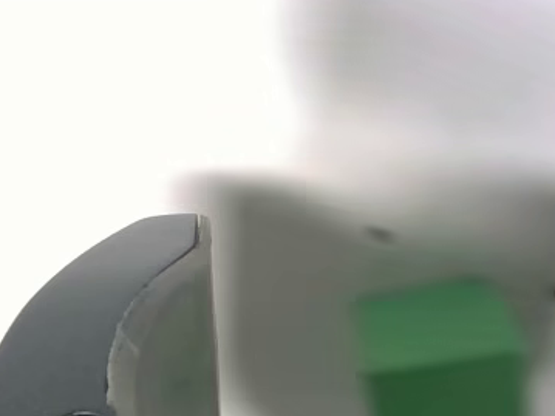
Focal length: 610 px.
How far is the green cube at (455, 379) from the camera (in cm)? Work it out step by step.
Real size: about 4.1 cm
Edges: (366, 391), (524, 370)
Size in pixels = sqrt((524 - 366)^2 + (391 - 370)^2) = 159 px
Distance from the camera = focal length * real size / size in pixels = 610 * 4.1 / 159 = 15.7 cm
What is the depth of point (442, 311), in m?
0.18
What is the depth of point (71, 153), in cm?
18.4
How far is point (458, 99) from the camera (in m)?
0.16
